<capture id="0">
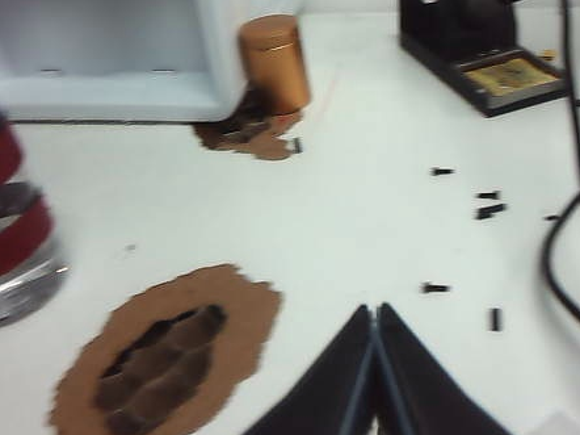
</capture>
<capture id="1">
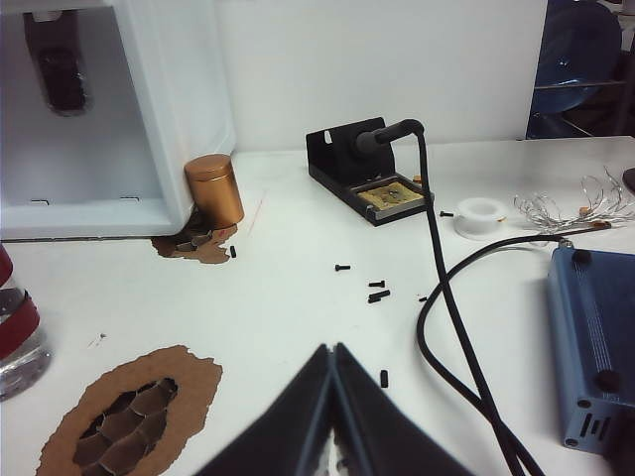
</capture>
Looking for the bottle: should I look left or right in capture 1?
left

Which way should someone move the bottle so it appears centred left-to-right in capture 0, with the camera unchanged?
right

